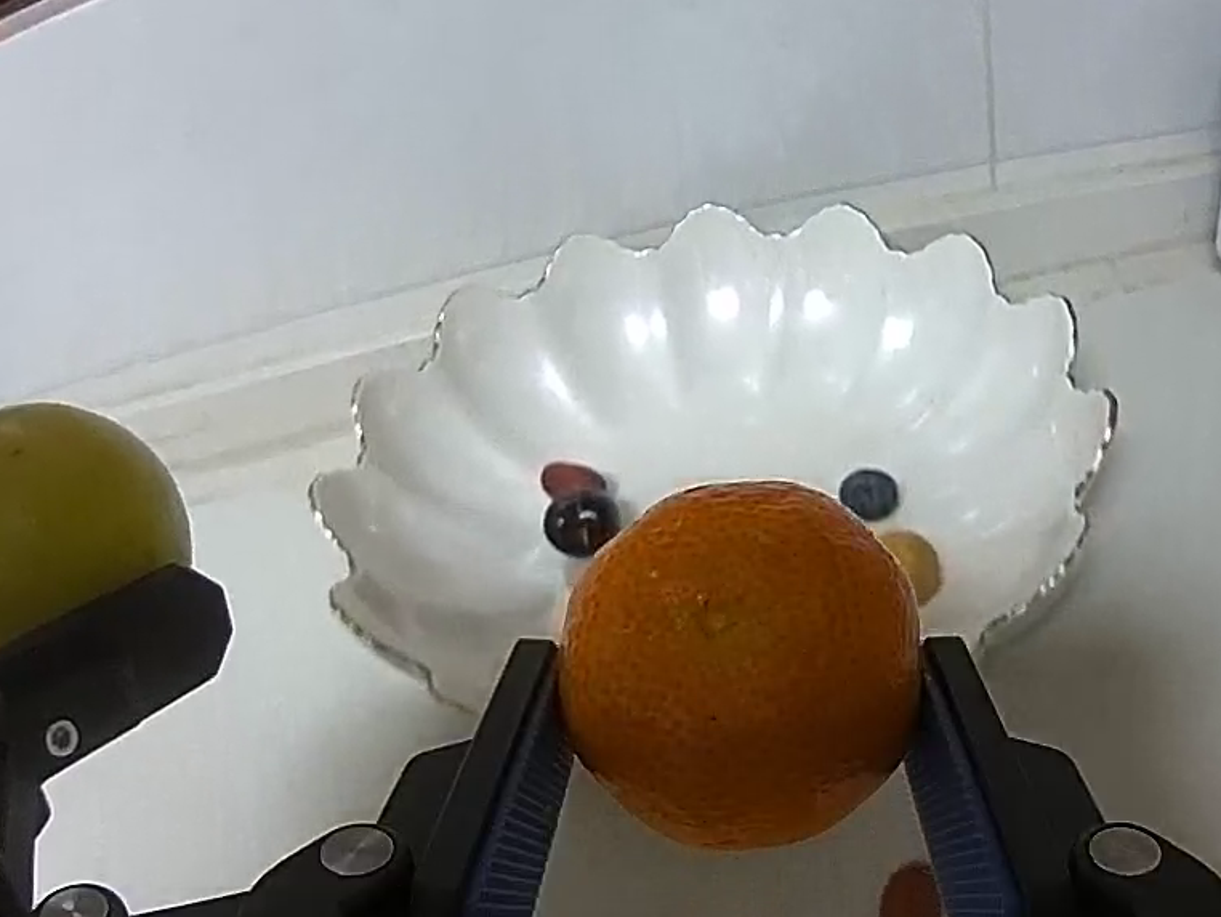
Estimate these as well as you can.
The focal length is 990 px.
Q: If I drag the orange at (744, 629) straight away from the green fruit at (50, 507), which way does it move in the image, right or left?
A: right
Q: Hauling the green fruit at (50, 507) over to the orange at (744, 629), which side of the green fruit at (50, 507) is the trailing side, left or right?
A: left
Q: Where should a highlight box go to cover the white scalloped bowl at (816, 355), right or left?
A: right
